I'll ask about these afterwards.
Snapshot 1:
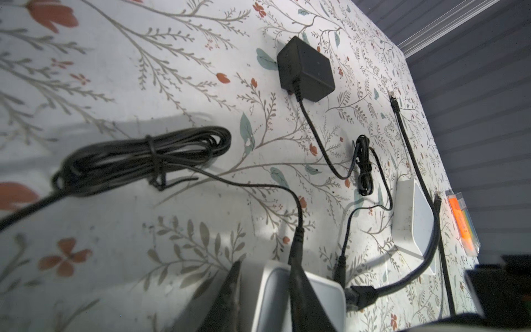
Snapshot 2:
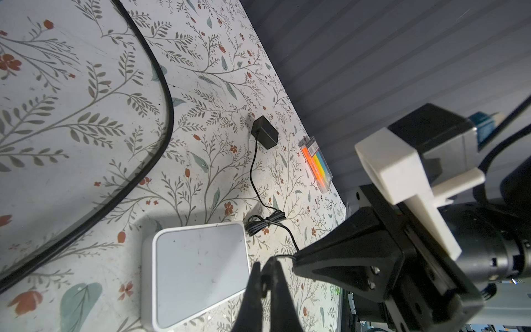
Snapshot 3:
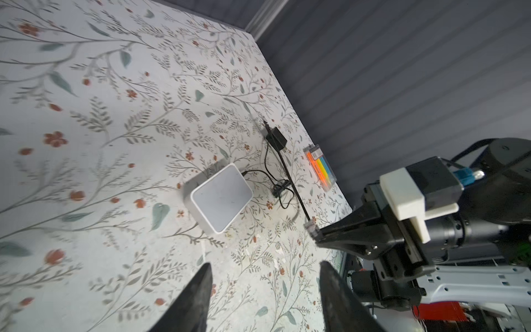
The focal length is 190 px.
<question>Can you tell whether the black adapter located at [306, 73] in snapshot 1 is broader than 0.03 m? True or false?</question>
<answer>true</answer>
